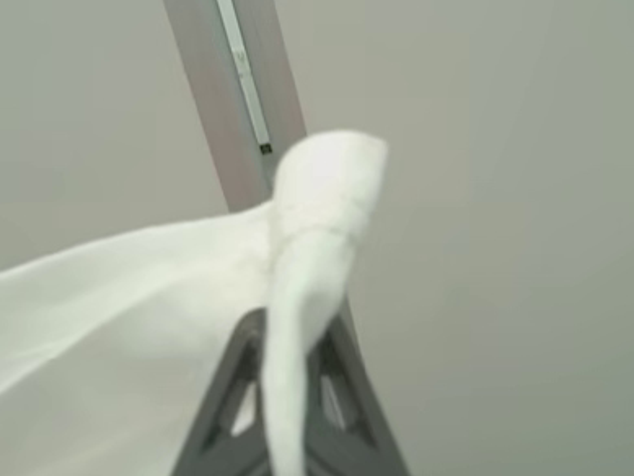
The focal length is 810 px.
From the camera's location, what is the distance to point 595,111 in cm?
45.5

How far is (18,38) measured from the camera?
1.584 feet

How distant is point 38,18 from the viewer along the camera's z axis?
1.563 feet

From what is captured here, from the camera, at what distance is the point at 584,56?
44.5 centimetres

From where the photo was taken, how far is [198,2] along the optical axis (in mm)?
462

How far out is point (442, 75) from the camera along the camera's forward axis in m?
0.462
